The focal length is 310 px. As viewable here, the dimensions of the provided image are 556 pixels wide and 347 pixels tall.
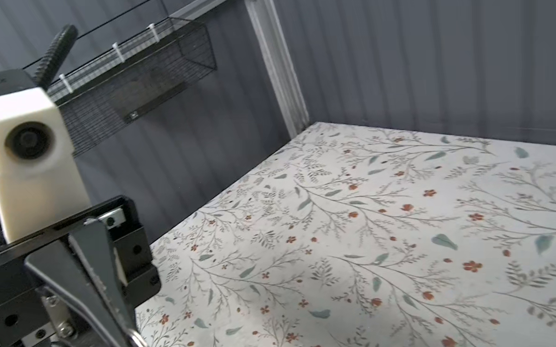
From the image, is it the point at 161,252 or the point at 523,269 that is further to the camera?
the point at 161,252

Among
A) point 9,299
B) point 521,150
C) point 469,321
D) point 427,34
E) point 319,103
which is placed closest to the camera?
point 9,299

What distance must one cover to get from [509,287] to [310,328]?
0.674ft

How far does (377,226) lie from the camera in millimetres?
512

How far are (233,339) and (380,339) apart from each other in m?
0.181

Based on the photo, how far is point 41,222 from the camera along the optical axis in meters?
0.159

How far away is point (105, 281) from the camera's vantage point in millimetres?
133

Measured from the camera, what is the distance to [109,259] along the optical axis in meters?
0.144

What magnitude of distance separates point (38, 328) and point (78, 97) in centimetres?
55.0

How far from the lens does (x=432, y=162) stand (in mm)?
596

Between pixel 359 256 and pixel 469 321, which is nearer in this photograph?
pixel 469 321

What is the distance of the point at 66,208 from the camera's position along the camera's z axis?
0.551 ft

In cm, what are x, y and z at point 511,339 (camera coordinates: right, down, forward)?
(20.9, 14.7, 33.9)

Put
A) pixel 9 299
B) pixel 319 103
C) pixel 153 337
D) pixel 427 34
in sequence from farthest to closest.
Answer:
pixel 319 103
pixel 427 34
pixel 153 337
pixel 9 299

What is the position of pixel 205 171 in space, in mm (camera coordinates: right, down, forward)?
(-199, -4, 821)

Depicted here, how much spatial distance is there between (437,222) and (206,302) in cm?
34.9

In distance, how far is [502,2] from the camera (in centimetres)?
52.5

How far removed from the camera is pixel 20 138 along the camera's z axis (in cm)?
12.4

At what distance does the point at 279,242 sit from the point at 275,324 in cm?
15.7

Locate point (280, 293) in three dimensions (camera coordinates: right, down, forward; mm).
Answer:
(0, 165, 456)

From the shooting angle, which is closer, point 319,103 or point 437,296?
point 437,296

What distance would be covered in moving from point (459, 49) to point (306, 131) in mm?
364

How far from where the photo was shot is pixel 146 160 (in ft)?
2.353
